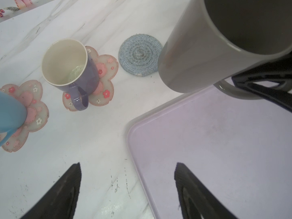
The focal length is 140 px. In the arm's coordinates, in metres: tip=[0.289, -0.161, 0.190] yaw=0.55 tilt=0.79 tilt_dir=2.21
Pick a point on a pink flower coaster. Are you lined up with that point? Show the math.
Pink flower coaster: at (35, 106)
Spot straight below the gripper: (136, 153)
Offset right in the image ≈ -0.233 m
Offset up in the image ≈ 0.092 m
Image right, in the arm's axes = (cos(yaw), sin(yaw)) = (cos(0.55), sin(0.55)) = (0.853, 0.523)
Image up, in the arm's axes = (-sin(yaw), cos(yaw)) = (-0.523, 0.853)
Move = offset right · image right + offset up · image up = -0.233 · (0.853, 0.523) + 0.092 · (-0.523, 0.853) = (-0.247, -0.043) m
Target = tip + move = (0.289, -0.161) + (-0.247, -0.043) = (0.042, -0.204) m
Length of the move = √((-0.247)² + (-0.043)²) = 0.251 m
Lined up (within 0.02 m)? 0.251 ≥ 0.02, so no
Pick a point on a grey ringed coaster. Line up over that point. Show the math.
Grey ringed coaster: at (139, 58)
Spot straight below the gripper: (136, 153)
Offset right in the image ≈ 0.009 m
Offset up in the image ≈ 0.194 m
Image right, in the arm's axes = (cos(yaw), sin(yaw)) = (cos(0.55), sin(0.55)) = (0.853, 0.523)
Image up, in the arm's axes = (-sin(yaw), cos(yaw)) = (-0.523, 0.853)
Move = offset right · image right + offset up · image up = 0.009 · (0.853, 0.523) + 0.194 · (-0.523, 0.853) = (-0.094, 0.170) m
Target = tip + move = (0.289, -0.161) + (-0.094, 0.170) = (0.195, 0.009) m
Length of the move = √((-0.094)² + 0.170²) = 0.194 m
Lined up before the move (within 0.02 m)? 0.194 ≥ 0.02, so no
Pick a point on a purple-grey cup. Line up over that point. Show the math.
Purple-grey cup: at (72, 71)
Spot straight below the gripper: (136, 153)
Offset right in the image ≈ -0.146 m
Offset up in the image ≈ 0.168 m
Image right, in the arm's axes = (cos(yaw), sin(yaw)) = (cos(0.55), sin(0.55)) = (0.853, 0.523)
Image up, in the arm's axes = (-sin(yaw), cos(yaw)) = (-0.523, 0.853)
Move = offset right · image right + offset up · image up = -0.146 · (0.853, 0.523) + 0.168 · (-0.523, 0.853) = (-0.212, 0.067) m
Target = tip + move = (0.289, -0.161) + (-0.212, 0.067) = (0.077, -0.094) m
Length of the move = √((-0.212)² + 0.067²) = 0.222 m
Lined up before the move (within 0.02 m)? 0.222 ≥ 0.02, so no
